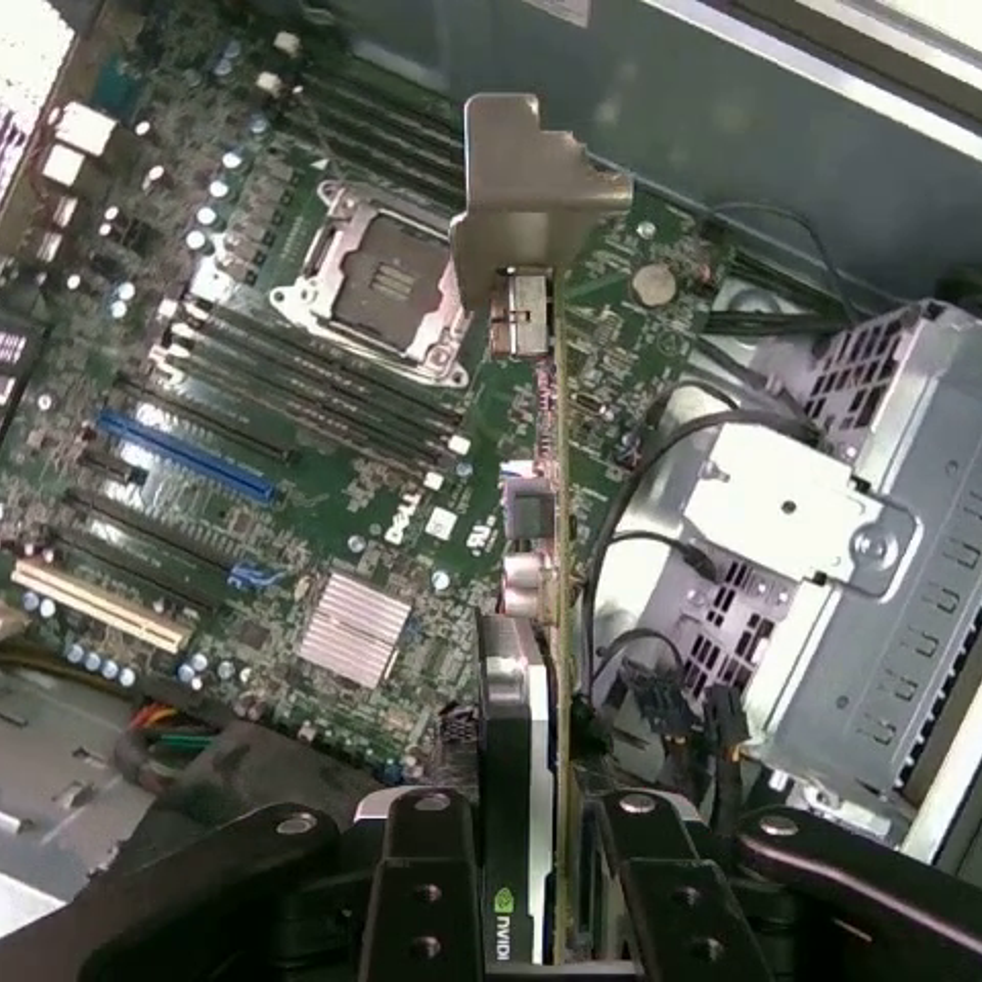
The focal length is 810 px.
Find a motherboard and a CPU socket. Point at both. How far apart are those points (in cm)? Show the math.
Motherboard: at (240, 502), depth ≈ 38.8 cm
CPU socket: at (371, 291), depth ≈ 38.3 cm
Difference across the image ≈ 11.9 cm
Depth difference = 38.8 - 38.3 = 0.5 cm
Distance = sqrt(difference across the image^2 + depth difference^2) = sqrt(11.9^2 + 0.5^2) = 11.9 cm
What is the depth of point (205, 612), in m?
0.382
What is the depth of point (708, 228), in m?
0.378
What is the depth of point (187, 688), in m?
0.384
